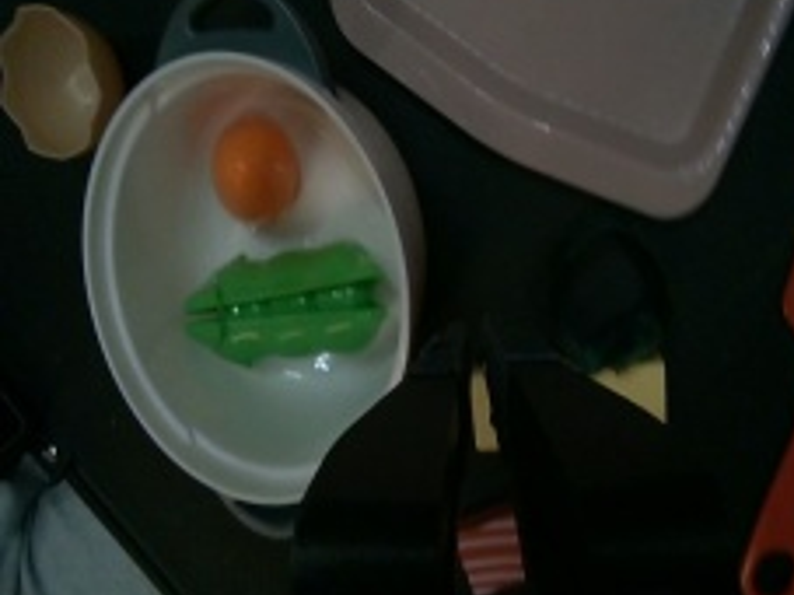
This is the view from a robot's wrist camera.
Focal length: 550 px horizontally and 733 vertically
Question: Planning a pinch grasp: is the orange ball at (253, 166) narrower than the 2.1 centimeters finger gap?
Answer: no

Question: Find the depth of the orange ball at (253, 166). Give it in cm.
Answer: It's about 21.1 centimeters away.

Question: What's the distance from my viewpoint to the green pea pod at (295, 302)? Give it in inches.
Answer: Depth: 8.4 inches.

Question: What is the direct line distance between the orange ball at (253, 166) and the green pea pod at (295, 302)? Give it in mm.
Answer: My estimate is 43 millimeters.

